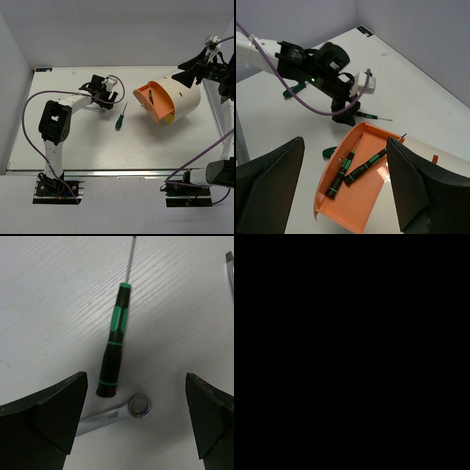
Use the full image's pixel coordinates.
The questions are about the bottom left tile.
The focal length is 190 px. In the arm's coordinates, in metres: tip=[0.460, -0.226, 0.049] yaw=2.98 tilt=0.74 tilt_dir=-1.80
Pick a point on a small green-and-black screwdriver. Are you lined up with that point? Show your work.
Small green-and-black screwdriver: pixel (114, 345)
Spot straight below the gripper: (135, 368)
Error right in the picture ≈ -0.018 m
Error up in the picture ≈ 0.022 m
Picture right, in the arm's axes = (cos(yaw), sin(yaw)) = (cos(2.98), sin(2.98)) = (-0.987, 0.161)
Picture up, in the arm's axes = (-sin(yaw), cos(yaw)) = (-0.161, -0.987)
Move = error right · picture right + error up · picture up = -0.018 · (-0.987, 0.161) + 0.022 · (-0.161, -0.987) = (0.014, -0.025) m
Goal = tip + move = (0.460, -0.226) + (0.014, -0.025) = (0.474, -0.251) m
Distance to move = √(0.014² + (-0.025)²) = 0.029 m
Lined up (within 0.02 m)? 0.029 ≥ 0.02, so no
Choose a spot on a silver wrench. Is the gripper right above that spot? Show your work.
Silver wrench: pixel (136, 406)
Spot straight below the gripper: (135, 368)
Error right in the picture ≈ 0.001 m
Error up in the picture ≈ -0.038 m
Picture right, in the arm's axes = (cos(yaw), sin(yaw)) = (cos(2.98), sin(2.98)) = (-0.987, 0.161)
Picture up, in the arm's axes = (-sin(yaw), cos(yaw)) = (-0.161, -0.987)
Move = error right · picture right + error up · picture up = 0.001 · (-0.987, 0.161) + (-0.038) · (-0.161, -0.987) = (0.005, 0.038) m
Goal = tip + move = (0.460, -0.226) + (0.005, 0.038) = (0.465, -0.188) m
Distance to move = √(0.005² + 0.038²) = 0.038 m
Lined up (within 0.02 m)? 0.038 ≥ 0.02, so no
